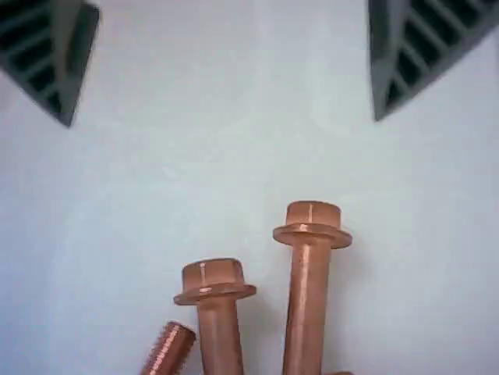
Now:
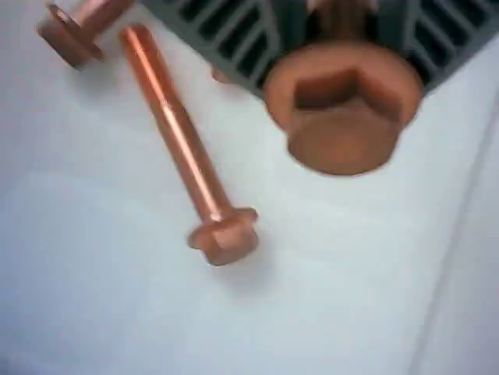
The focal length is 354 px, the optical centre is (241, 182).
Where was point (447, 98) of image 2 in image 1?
out of view
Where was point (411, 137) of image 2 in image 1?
out of view
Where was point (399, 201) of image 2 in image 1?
out of view
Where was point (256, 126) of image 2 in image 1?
out of view
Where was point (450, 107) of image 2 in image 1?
out of view
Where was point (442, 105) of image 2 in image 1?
out of view
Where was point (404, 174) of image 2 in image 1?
out of view
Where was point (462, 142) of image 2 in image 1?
out of view
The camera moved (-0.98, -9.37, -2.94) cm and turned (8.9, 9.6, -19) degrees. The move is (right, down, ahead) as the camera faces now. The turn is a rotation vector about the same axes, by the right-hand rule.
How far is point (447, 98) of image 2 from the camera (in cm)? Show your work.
In image 1: out of view, so can't triangulate
Depth ~ 21.4 cm
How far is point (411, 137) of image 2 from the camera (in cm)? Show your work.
In image 1: out of view, so can't triangulate
Depth ~ 21.7 cm
